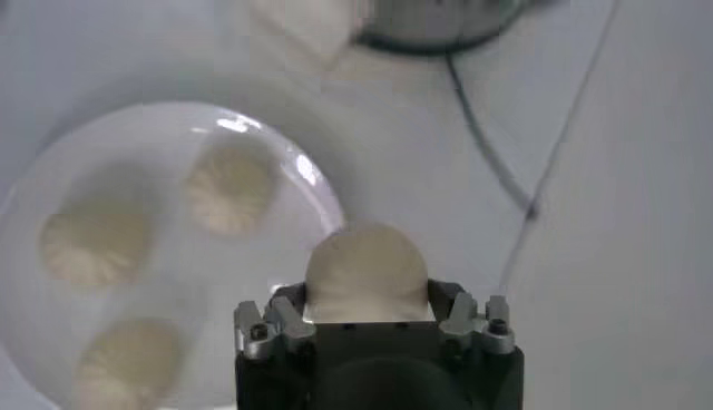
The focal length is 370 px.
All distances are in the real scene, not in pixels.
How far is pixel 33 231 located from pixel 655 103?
2.620 feet

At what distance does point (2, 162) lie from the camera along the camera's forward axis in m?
0.317

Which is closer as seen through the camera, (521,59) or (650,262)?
(521,59)

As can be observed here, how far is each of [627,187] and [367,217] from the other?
42.1cm

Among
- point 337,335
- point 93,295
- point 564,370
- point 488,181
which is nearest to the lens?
point 337,335

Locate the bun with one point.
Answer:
(367, 273)

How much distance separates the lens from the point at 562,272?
0.526 metres

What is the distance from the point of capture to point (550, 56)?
50.0cm

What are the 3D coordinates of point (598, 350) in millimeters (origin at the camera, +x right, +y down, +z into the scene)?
(368, 213, 556)

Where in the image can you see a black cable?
(474, 127)

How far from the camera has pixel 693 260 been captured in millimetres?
603

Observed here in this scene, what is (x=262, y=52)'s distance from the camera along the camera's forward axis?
0.382m

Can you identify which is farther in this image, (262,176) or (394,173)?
(394,173)

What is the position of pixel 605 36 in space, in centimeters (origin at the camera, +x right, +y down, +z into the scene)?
(35.5, -25.2, 52.3)

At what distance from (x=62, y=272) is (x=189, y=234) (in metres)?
0.104

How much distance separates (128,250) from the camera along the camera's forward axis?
325 millimetres

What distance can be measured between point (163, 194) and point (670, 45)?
2.424ft

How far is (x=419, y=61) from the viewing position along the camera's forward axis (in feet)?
1.442

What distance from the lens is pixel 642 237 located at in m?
0.567
